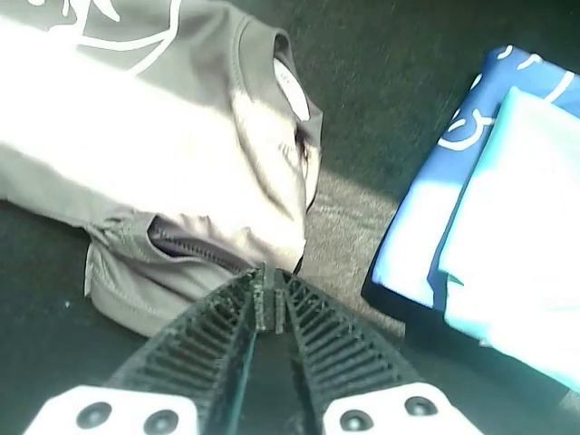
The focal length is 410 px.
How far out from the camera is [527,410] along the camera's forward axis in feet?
1.015

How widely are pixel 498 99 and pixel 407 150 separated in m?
0.064

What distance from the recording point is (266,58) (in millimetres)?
270

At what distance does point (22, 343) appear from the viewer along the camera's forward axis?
0.279 m

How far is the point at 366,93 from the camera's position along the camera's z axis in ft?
0.926

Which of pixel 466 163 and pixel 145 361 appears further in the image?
pixel 466 163

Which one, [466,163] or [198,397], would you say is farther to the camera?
[466,163]

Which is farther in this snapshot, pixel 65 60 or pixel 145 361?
pixel 65 60

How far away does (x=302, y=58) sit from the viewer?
0.277m

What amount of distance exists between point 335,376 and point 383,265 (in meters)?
0.167

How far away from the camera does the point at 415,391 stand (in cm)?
7.9

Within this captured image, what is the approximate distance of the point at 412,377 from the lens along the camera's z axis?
0.280ft

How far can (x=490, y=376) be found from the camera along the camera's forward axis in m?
0.306

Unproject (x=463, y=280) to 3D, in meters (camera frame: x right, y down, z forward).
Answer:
(0.094, 0.037, 0.219)

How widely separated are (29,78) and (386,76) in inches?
9.20

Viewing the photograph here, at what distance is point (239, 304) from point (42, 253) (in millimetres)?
220

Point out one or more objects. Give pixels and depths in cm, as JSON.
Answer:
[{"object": "blue shirt", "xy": [417, 227], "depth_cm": 24.5}, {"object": "turquoise shirt", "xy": [517, 227], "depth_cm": 22.1}, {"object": "white label", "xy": [290, 86], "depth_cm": 27.4}]

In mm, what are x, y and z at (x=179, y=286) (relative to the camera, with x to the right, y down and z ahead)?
(-72, 51, 279)
